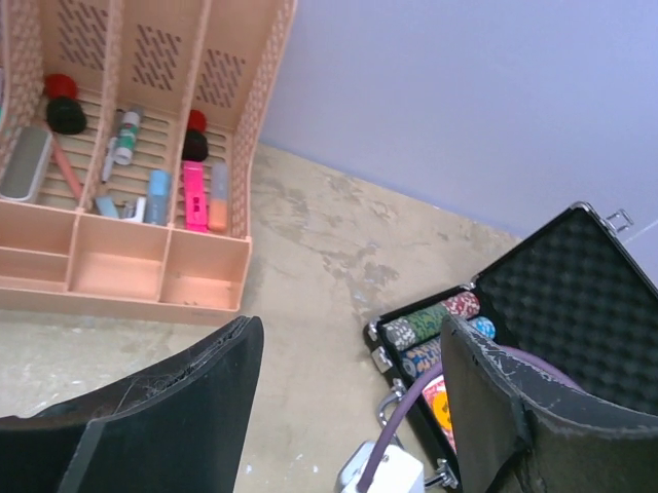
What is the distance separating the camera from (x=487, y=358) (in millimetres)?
97

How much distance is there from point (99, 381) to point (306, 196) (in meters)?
0.38

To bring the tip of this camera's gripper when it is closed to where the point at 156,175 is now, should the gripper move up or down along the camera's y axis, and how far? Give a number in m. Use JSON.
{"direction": "up", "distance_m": 0.116}

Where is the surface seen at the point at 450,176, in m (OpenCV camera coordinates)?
(0.216, -0.124, 0.763)

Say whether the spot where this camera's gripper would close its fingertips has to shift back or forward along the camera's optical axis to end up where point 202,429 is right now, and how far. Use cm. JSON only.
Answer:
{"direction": "back", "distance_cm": 5.0}

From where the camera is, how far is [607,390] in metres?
0.55

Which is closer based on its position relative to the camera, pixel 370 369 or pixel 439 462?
pixel 439 462

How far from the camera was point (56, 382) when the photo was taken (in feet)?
1.41

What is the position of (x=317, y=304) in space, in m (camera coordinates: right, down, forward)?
(-0.014, 0.077, 0.590)

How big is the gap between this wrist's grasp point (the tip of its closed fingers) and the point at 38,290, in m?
0.40

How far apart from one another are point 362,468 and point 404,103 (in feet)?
1.70

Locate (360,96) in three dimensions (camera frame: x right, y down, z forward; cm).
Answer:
(4.7, -21.9, 64.3)

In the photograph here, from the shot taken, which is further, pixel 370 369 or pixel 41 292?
pixel 370 369

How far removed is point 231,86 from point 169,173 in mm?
149

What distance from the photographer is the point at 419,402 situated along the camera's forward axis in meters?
0.52

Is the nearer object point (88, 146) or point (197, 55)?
point (197, 55)

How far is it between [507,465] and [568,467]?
0.03 m

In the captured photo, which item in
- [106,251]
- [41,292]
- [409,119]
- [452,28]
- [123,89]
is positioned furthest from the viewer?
[409,119]

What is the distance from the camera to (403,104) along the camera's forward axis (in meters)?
0.65

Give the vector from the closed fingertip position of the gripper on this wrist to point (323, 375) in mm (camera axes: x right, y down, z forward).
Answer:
(-13, 129, 388)

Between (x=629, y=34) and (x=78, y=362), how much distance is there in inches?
29.83

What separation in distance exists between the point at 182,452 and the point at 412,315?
20.55 inches

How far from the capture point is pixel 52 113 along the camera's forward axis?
1.839 ft

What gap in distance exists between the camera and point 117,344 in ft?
1.54

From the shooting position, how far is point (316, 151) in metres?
0.73

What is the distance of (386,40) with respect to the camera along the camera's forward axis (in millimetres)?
575

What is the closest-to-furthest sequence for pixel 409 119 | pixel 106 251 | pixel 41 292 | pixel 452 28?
pixel 41 292 < pixel 106 251 < pixel 452 28 < pixel 409 119
